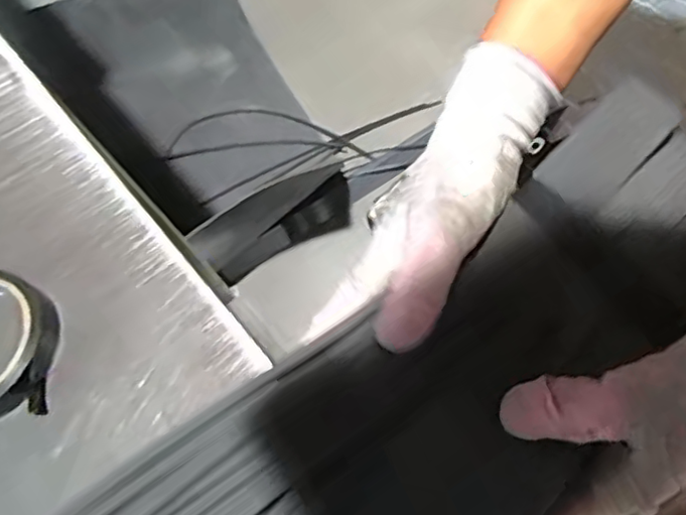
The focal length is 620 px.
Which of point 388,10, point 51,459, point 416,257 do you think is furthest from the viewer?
point 388,10

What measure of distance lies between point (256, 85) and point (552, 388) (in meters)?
1.37

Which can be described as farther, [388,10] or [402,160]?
[388,10]

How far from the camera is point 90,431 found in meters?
0.40

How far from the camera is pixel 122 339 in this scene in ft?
1.38

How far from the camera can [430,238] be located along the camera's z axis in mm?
263

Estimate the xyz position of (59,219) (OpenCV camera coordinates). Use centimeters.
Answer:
(-18.5, -2.8, 47.0)

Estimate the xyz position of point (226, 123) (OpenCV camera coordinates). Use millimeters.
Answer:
(-252, -308, 1482)

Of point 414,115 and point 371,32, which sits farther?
point 371,32

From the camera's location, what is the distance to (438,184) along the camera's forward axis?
27.2 cm

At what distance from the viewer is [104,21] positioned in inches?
57.08

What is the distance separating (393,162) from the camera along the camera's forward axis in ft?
4.41

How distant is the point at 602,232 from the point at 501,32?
4.36 inches

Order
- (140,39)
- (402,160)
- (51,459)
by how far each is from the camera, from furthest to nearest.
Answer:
(140,39) > (402,160) > (51,459)

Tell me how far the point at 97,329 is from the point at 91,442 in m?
0.07

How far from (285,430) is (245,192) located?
1178 millimetres

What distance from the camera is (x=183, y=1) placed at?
1.50 m

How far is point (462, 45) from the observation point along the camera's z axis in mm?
1675

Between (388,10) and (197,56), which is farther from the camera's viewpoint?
(388,10)

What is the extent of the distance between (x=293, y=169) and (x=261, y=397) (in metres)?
1.16

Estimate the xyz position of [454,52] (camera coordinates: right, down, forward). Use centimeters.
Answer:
(31.2, -56.9, 167.1)

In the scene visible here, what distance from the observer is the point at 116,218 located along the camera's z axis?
46.2 cm

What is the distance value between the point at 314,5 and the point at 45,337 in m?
1.51
